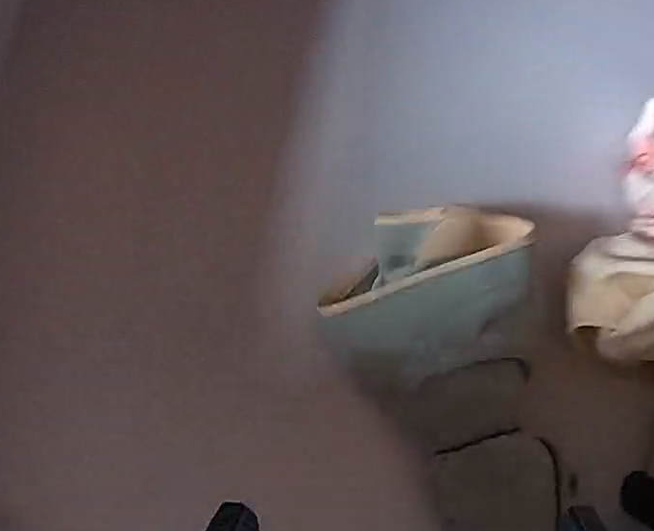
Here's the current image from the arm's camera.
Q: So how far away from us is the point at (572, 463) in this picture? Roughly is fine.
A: around 0.22m
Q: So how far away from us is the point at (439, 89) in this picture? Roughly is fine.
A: around 0.21m
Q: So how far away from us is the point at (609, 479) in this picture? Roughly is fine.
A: around 0.22m
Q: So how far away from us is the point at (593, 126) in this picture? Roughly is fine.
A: around 0.23m
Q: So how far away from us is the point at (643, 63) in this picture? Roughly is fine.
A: around 0.24m
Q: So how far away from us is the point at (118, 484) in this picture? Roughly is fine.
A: around 0.18m
